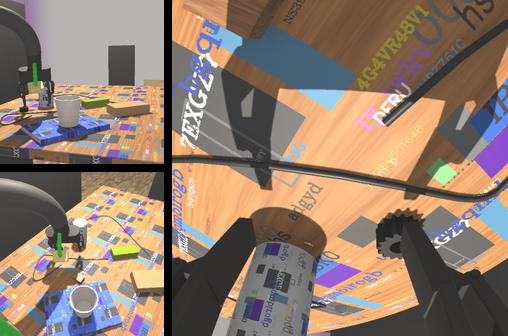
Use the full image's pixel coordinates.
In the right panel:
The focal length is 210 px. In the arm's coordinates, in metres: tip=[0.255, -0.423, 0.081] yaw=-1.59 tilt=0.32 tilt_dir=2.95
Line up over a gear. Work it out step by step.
Gear: pixel (391, 236)
Where the gripper would land: (331, 199)
Offset right in the image: about 0.043 m
Offset up in the image: about -0.018 m
Image right, in the arm's axes = (cos(yaw), sin(yaw)) = (cos(-1.59), sin(-1.59)) = (-0.019, -1.000)
Image up, in the arm's axes = (-sin(yaw), cos(yaw)) = (1.000, -0.019)
Move = offset right * image right + offset up * image up = 0.043 * (-0.019, -1.000) + (-0.018) * (1.000, -0.019) = (-0.019, -0.043) m
Goal = tip + move = (0.255, -0.423) + (-0.019, -0.043) = (0.236, -0.466) m
Distance to move = sqrt((-0.019)^2 + (-0.043)^2) = 0.047 m
Lined up before the move (within 0.02 m)? 0.047 >= 0.02, so no
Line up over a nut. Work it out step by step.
Nut: pixel (340, 309)
Where the gripper would land: (331, 199)
Offset right in the image: about 0.006 m
Offset up in the image: about -0.231 m
Image right, in the arm's axes = (cos(yaw), sin(yaw)) = (cos(-1.59), sin(-1.59)) = (-0.019, -1.000)
Image up, in the arm's axes = (-sin(yaw), cos(yaw)) = (1.000, -0.019)
Move = offset right * image right + offset up * image up = 0.006 * (-0.019, -1.000) + (-0.231) * (1.000, -0.019) = (-0.231, -0.002) m
Goal = tip + move = (0.255, -0.423) + (-0.231, -0.002) = (0.024, -0.425) m
Distance to move = sqrt((-0.231)^2 + (-0.002)^2) = 0.231 m
Lined up before the move (within 0.02 m)? 0.231 >= 0.02, so no
